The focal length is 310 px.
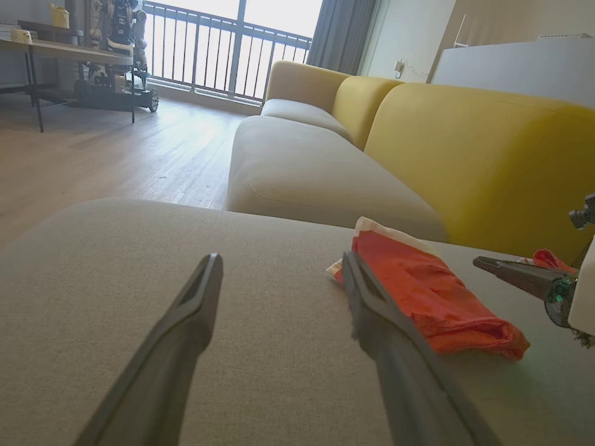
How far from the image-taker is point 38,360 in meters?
0.21

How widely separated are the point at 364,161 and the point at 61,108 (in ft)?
7.95

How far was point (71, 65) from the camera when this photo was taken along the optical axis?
2467 mm

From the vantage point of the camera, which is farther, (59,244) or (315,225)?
(315,225)

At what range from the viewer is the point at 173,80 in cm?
360.5

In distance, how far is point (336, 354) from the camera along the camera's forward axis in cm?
28.0

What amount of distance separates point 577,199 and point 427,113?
56.0 centimetres

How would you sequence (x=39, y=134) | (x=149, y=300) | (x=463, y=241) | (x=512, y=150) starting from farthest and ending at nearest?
(x=39, y=134) > (x=463, y=241) > (x=512, y=150) > (x=149, y=300)

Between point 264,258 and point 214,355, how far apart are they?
15.2 centimetres

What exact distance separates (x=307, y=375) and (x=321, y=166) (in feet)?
2.45

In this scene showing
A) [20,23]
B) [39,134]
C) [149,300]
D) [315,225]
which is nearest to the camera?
[149,300]

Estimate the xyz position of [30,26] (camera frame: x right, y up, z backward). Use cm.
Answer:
(-202.9, 150.2, -205.2)

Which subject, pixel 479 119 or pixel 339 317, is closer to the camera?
pixel 339 317

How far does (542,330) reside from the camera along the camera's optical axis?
1.259 feet

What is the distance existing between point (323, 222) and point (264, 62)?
3474 mm

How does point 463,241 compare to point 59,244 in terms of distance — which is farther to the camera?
point 463,241

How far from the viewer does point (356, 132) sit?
72.97 inches

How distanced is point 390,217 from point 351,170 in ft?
0.78

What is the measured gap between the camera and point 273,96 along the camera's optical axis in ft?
9.17

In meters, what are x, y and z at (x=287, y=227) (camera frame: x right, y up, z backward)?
(-0.016, -0.007, -0.483)

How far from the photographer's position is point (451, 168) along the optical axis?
0.91 m

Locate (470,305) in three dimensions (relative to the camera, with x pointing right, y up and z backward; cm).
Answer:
(18.1, -8.7, -33.0)

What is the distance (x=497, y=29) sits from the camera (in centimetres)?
164.1
